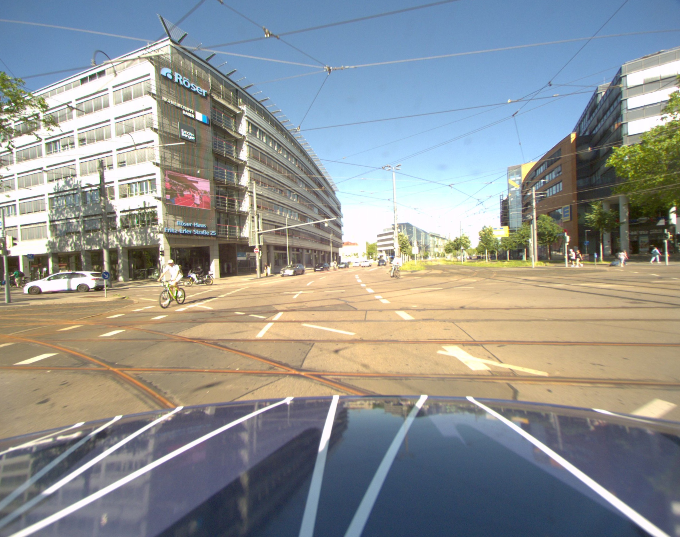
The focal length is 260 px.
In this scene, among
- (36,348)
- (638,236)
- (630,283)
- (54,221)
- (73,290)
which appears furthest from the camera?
(638,236)

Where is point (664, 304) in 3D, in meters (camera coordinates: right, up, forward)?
(9.67, -1.08, 7.94)

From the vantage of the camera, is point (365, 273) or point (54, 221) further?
point (54, 221)

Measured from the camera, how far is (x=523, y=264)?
1250 inches

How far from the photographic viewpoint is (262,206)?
35.5m

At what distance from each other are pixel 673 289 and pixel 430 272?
16098mm

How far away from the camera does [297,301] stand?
11029 mm

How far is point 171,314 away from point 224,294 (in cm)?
537

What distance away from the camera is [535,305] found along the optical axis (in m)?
8.42

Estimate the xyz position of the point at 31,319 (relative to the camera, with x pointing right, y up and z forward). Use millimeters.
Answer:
(-10782, -1766, 8906)

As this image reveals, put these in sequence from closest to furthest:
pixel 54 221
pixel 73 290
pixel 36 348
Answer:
1. pixel 36 348
2. pixel 73 290
3. pixel 54 221

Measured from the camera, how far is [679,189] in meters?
27.0

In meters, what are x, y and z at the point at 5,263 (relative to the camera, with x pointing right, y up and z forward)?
(-45.84, 0.63, 34.84)

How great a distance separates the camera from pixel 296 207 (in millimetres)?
45481

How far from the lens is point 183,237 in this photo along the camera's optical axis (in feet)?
88.2

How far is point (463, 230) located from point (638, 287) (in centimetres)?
4968

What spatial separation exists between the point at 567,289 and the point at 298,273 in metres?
26.4

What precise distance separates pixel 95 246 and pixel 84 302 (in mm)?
22439

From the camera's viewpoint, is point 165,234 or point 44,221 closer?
point 165,234

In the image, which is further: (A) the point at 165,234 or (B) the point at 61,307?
(A) the point at 165,234

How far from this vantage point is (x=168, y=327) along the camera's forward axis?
23.8ft

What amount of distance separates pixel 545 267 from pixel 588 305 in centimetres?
2291

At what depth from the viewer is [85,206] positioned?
28.6 metres
